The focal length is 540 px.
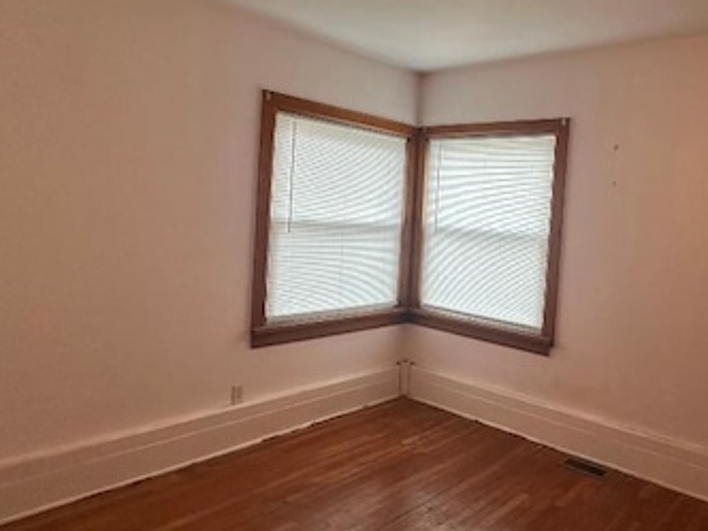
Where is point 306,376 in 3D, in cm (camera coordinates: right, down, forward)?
(-24, 70, 375)

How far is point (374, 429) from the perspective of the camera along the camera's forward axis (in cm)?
365

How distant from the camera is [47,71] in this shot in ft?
8.77

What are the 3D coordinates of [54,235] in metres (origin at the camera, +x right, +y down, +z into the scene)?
(-1.25, -0.15, 2.79)

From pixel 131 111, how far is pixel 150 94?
13 cm

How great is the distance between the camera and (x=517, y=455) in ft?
10.5

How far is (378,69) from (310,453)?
2521mm

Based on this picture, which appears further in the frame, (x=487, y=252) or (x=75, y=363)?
(x=487, y=252)

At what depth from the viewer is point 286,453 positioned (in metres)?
3.36

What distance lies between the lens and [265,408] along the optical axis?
3.53m

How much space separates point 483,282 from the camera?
374cm

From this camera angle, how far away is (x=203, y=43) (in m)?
3.06

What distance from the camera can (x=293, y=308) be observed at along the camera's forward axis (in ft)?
12.0

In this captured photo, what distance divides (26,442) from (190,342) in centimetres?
77

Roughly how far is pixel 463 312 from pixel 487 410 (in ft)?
2.30

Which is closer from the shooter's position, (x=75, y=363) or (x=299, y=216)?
(x=75, y=363)

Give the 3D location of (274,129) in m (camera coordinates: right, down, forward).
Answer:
(-0.41, -0.81, 3.35)

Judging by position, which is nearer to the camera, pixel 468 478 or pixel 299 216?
pixel 468 478

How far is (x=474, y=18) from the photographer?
2757 millimetres

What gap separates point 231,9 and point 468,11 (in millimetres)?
1296

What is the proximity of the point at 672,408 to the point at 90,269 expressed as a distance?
9.92ft
